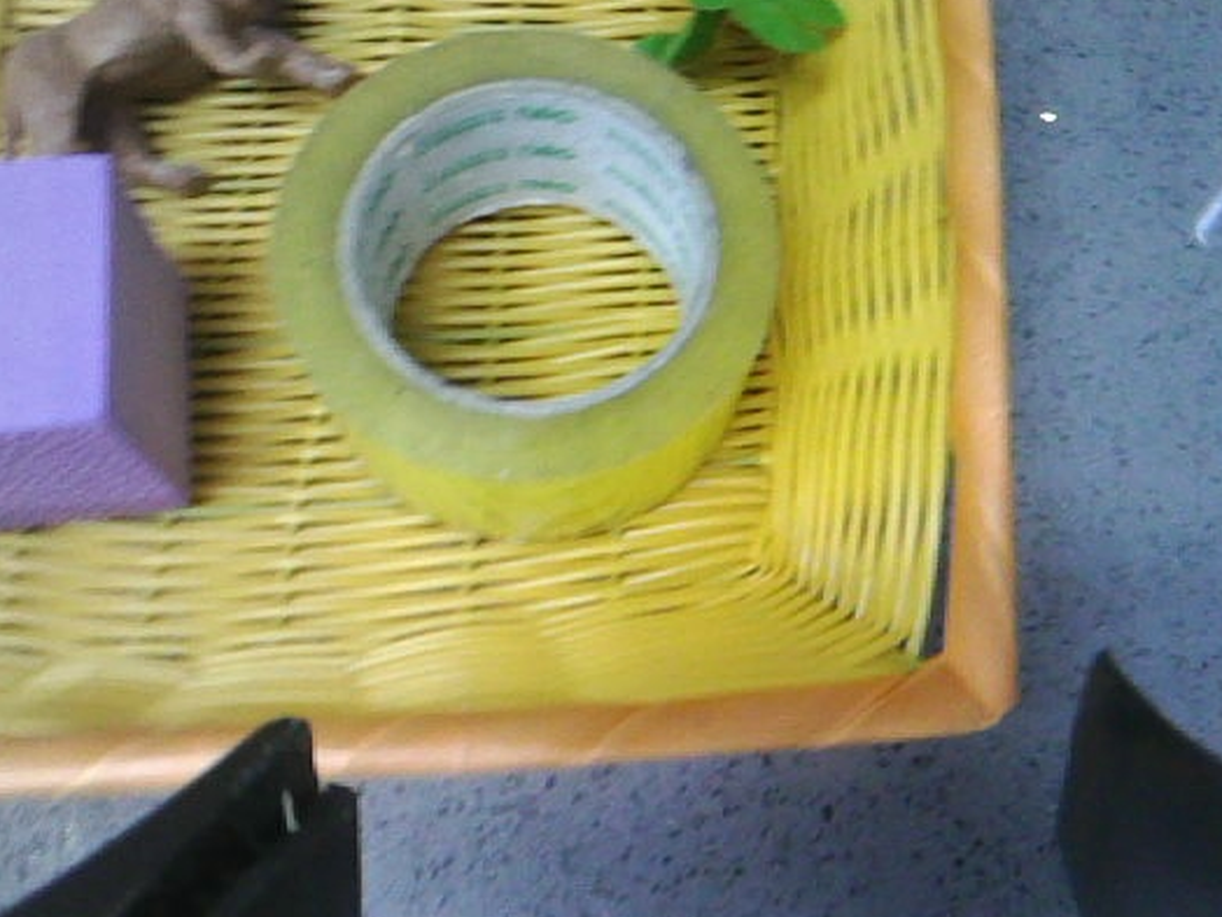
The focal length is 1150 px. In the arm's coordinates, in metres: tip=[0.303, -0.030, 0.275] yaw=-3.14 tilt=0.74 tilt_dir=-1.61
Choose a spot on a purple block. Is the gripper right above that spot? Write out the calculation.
Purple block: pixel (61, 297)
Going straight down, the gripper lands at: (679, 877)
Error right in the picture ≈ -0.125 m
Error up in the picture ≈ 0.109 m
Picture right, in the arm's axes = (cos(yaw), sin(yaw)) = (cos(-3.14), sin(-3.14)) = (-1.000, -0.002)
Picture up, in the arm's axes = (-sin(yaw), cos(yaw)) = (0.002, -1.000)
Move = error right · picture right + error up · picture up = -0.125 · (-1.000, -0.002) + 0.109 · (0.002, -1.000) = (0.125, -0.109) m
Target = tip + move = (0.303, -0.030) + (0.125, -0.109) = (0.428, -0.139) m
Length of the move = √(0.125² + (-0.109)²) = 0.166 m
Lined up (within 0.02 m)? 0.166 ≥ 0.02, so no
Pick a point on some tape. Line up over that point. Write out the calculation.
Tape: pixel (481, 122)
Going straight down, the gripper lands at: (679, 877)
Error right in the picture ≈ -0.046 m
Error up in the picture ≈ 0.169 m
Picture right, in the arm's axes = (cos(yaw), sin(yaw)) = (cos(-3.14), sin(-3.14)) = (-1.000, -0.002)
Picture up, in the arm's axes = (-sin(yaw), cos(yaw)) = (0.002, -1.000)
Move = error right · picture right + error up · picture up = -0.046 · (-1.000, -0.002) + 0.169 · (0.002, -1.000) = (0.046, -0.169) m
Target = tip + move = (0.303, -0.030) + (0.046, -0.169) = (0.349, -0.199) m
Length of the move = √(0.046² + (-0.169)²) = 0.175 m
Lined up before the move (within 0.02 m)? 0.175 ≥ 0.02, so no
